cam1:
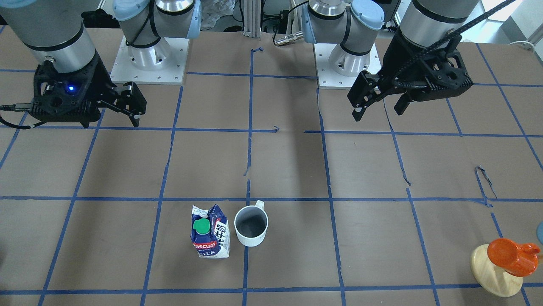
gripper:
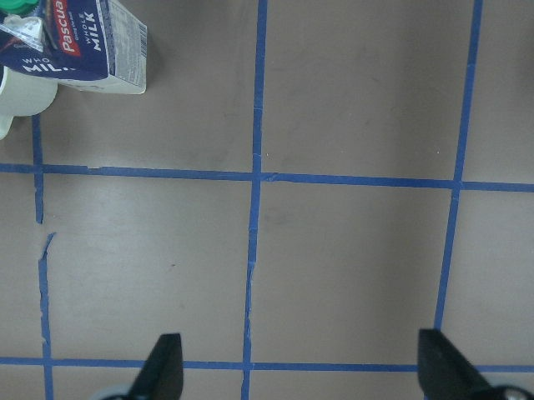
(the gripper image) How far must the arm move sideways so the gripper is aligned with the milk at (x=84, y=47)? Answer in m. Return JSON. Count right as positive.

{"right_m": -0.153}

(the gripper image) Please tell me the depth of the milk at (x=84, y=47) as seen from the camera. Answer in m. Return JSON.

{"value_m": 0.293}

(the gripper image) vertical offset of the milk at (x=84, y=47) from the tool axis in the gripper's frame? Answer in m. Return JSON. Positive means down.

{"down_m": -0.162}

